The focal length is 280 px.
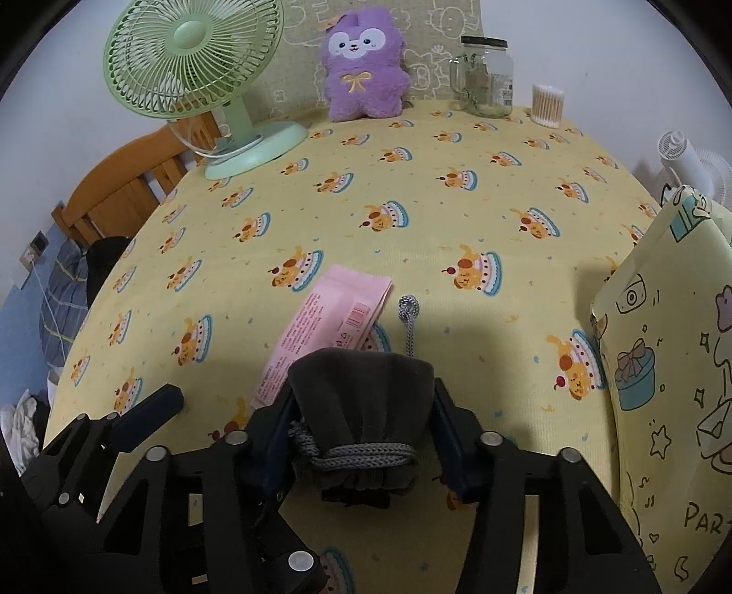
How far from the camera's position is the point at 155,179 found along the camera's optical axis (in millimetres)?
544

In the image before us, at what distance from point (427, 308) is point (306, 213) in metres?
0.139

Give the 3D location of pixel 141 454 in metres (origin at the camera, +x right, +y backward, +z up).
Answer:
(-0.144, -0.122, -0.091)

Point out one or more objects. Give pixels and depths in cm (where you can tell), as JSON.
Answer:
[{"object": "yellow patterned gift bag", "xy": [673, 375]}, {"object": "dark grey drawstring pouch", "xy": [366, 402], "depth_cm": 9.2}, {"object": "pink flat packet", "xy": [330, 325], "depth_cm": 14.6}]

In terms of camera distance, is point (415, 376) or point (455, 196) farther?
point (455, 196)

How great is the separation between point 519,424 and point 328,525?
0.316ft

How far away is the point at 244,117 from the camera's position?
0.316 meters

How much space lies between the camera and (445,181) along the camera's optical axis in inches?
8.80

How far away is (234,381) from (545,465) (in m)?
0.153

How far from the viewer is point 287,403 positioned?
0.094 m

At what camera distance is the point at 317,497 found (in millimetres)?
105

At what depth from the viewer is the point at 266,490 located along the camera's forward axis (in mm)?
64

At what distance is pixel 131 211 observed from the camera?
610 millimetres

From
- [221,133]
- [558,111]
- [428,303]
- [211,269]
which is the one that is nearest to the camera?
[428,303]

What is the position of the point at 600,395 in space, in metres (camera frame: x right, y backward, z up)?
(0.123, -0.103, -0.043)

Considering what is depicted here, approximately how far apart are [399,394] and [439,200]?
0.170 metres

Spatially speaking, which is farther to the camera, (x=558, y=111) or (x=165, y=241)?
(x=558, y=111)

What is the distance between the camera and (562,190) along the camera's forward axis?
0.654 feet
